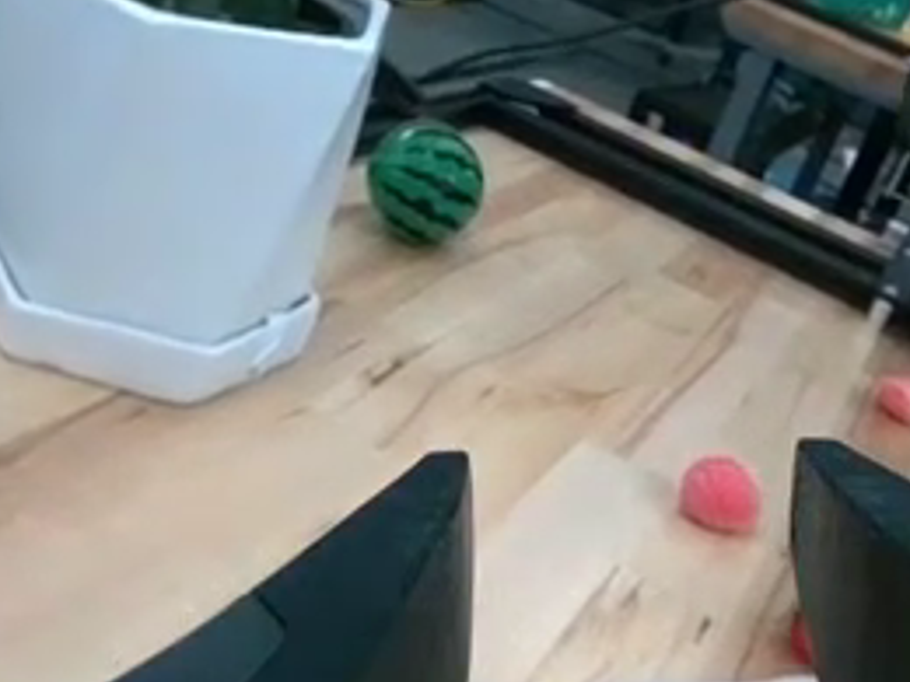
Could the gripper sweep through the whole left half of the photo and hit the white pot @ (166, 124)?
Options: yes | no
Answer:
yes
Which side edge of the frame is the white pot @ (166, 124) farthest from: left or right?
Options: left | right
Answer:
right
